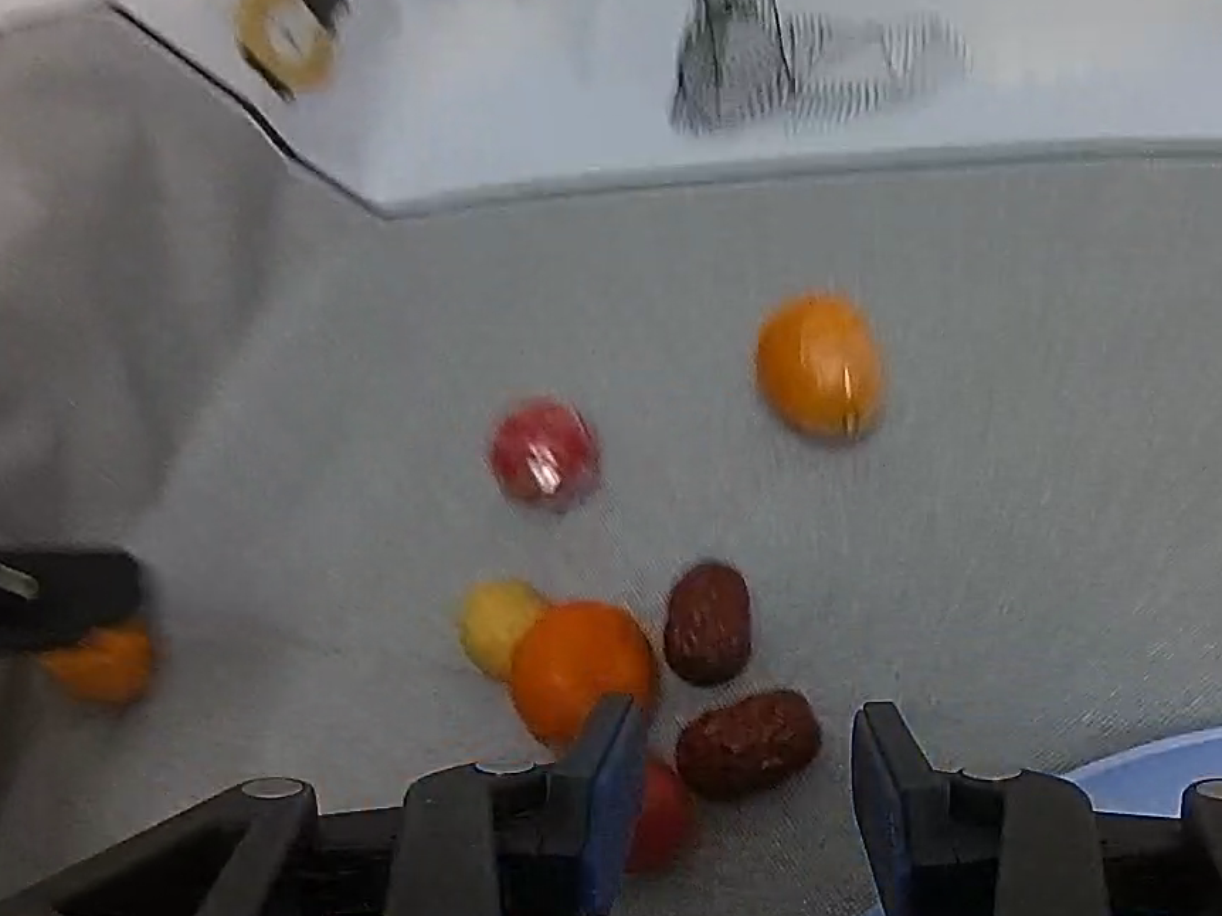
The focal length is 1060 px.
Question: For a viewer looking at a mirror reflection of this photo, which item sits on the left-hand side, the yellow fruit at pixel (498, 626) or the dark red date?
Answer: The dark red date

Question: Suppose a hand passes sideways just in front of the lens, blocking the dark red date earlier than the yellow fruit at pixel (498, 626). From which side, right or left, did it enter?
Answer: Right

Question: Turn the image upside down: which of the dark red date or the red fruit at pixel (543, 448) would now appear higher?
Answer: The dark red date

